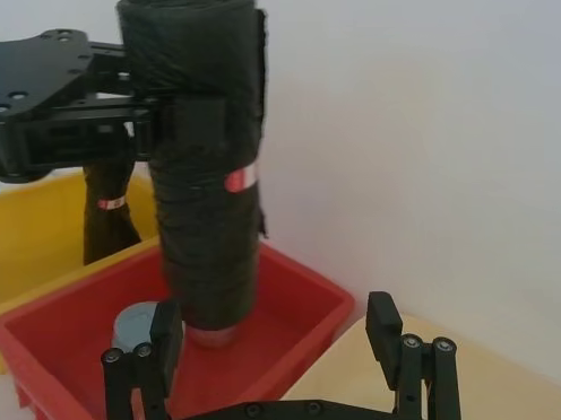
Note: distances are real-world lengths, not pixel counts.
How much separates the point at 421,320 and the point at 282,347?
0.417 ft

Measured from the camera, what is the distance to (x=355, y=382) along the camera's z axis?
1.249 ft

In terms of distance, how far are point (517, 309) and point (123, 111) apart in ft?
1.041

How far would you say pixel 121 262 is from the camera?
1.252 feet

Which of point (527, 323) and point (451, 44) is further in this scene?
point (527, 323)

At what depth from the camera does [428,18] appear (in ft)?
1.025

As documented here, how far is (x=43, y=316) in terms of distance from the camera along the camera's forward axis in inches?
12.71

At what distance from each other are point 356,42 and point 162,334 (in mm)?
276

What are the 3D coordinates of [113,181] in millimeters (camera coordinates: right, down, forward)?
(-158, -27, 412)

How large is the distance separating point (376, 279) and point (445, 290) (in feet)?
0.192

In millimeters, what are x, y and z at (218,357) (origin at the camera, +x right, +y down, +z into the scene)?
(-55, 132, 392)

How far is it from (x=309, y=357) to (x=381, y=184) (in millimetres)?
150

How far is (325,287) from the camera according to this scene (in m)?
0.405

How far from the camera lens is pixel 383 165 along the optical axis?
0.364 meters

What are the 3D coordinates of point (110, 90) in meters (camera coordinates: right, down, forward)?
(-0.076, -0.054, 0.195)

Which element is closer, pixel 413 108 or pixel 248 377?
pixel 413 108

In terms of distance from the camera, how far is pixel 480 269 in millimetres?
346

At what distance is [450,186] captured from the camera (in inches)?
13.37

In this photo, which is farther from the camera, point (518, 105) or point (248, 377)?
point (248, 377)

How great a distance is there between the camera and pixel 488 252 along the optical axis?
33.9cm

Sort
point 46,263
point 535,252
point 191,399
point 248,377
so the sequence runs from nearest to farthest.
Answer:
point 535,252 → point 191,399 → point 248,377 → point 46,263

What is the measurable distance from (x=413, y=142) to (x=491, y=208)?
7.3cm

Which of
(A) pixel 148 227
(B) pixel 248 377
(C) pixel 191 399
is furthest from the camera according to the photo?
(A) pixel 148 227
